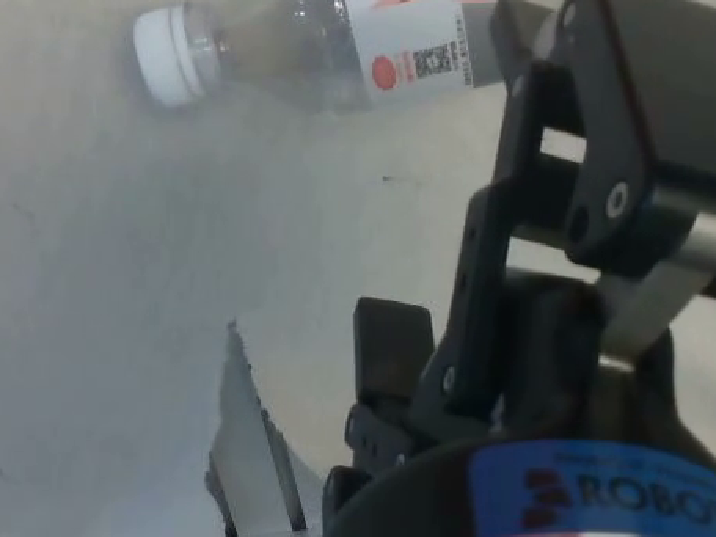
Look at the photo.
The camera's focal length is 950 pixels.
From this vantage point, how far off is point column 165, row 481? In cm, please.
50.5 cm
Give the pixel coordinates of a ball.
not visible
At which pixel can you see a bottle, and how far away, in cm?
column 401, row 22, 29.7 cm
